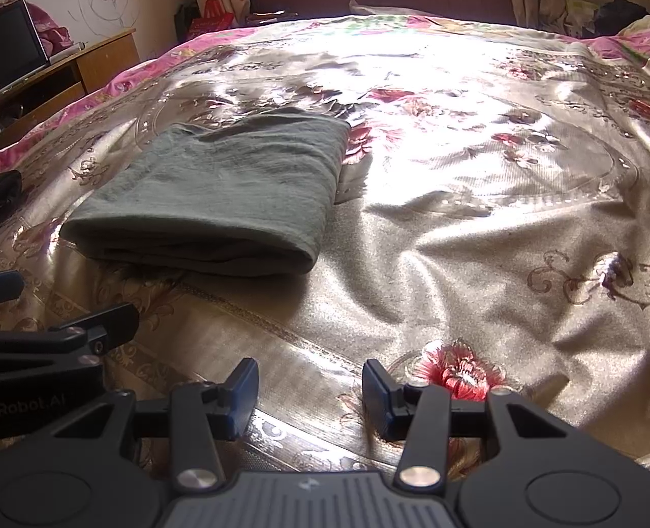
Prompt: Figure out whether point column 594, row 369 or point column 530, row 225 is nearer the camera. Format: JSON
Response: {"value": "point column 594, row 369"}

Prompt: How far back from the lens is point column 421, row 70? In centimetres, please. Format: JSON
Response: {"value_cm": 57.6}

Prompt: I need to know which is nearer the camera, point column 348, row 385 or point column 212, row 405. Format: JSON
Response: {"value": "point column 212, row 405"}

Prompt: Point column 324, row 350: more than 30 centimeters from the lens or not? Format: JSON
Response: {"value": false}

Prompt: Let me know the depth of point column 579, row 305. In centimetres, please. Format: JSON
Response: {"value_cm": 20.0}

